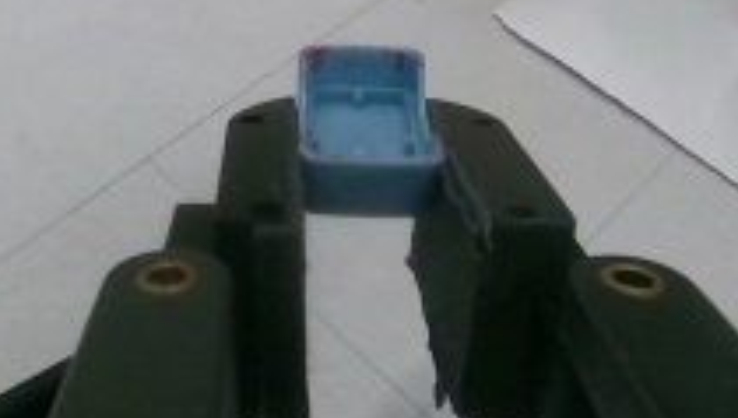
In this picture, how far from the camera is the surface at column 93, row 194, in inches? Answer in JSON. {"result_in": 7.2}
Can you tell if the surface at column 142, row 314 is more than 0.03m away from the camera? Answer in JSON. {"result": true}
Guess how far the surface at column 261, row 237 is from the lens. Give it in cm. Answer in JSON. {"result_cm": 8.2}
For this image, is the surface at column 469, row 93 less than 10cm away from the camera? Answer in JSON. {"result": false}
